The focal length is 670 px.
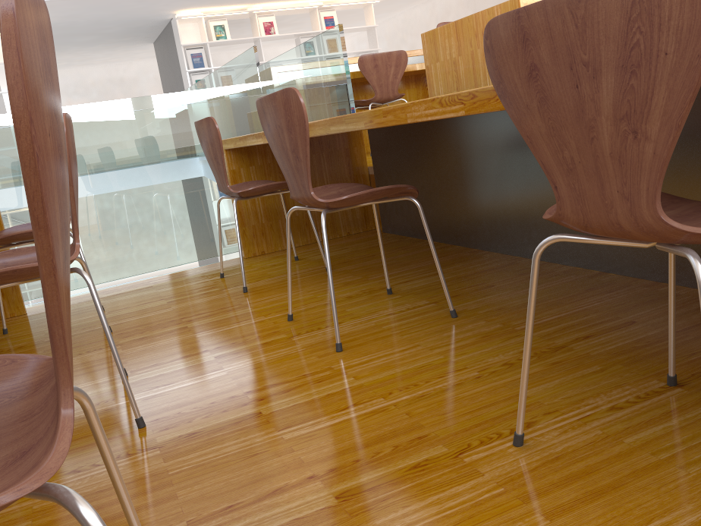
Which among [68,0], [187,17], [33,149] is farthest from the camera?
[187,17]

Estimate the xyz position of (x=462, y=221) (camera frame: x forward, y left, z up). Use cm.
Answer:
(283, -47, 18)

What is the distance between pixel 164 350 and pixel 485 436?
117 centimetres

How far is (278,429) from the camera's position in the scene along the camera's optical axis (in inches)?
53.7

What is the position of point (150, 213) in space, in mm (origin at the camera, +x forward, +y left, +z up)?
(3251, 965, 238)

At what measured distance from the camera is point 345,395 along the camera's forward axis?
1486 millimetres

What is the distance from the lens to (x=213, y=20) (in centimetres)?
906

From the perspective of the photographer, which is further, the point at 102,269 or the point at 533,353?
the point at 102,269

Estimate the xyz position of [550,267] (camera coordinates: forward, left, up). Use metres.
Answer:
(2.30, -0.68, -0.02)

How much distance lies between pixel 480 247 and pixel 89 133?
184 cm

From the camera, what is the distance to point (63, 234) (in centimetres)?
46

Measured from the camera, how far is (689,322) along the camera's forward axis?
1590 mm

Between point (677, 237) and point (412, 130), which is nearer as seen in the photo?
point (677, 237)

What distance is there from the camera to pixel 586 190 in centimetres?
91

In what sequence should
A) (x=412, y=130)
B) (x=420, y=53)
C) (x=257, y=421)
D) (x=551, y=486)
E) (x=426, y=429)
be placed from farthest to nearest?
1. (x=420, y=53)
2. (x=412, y=130)
3. (x=257, y=421)
4. (x=426, y=429)
5. (x=551, y=486)

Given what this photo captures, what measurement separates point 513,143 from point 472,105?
1130 mm

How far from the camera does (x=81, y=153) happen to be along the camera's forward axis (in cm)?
308

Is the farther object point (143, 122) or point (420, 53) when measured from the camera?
point (420, 53)

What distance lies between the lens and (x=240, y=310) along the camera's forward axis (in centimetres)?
239

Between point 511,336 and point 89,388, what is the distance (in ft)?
3.67

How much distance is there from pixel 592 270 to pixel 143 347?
4.77ft

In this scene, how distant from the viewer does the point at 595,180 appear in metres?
0.89

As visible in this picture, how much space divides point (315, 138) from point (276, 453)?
8.09ft
